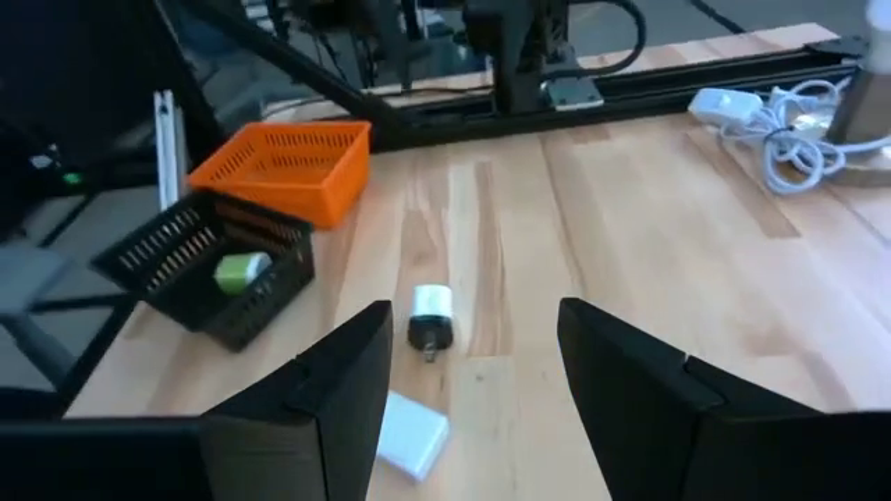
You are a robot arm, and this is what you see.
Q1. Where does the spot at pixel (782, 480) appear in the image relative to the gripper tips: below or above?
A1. Below.

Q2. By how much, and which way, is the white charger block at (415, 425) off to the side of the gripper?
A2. 27 mm left.

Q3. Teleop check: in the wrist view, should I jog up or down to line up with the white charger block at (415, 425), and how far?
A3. 128 mm down.

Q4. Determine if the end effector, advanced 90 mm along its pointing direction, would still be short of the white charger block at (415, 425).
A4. Yep.

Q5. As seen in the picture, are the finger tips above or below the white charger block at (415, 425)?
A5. Above.

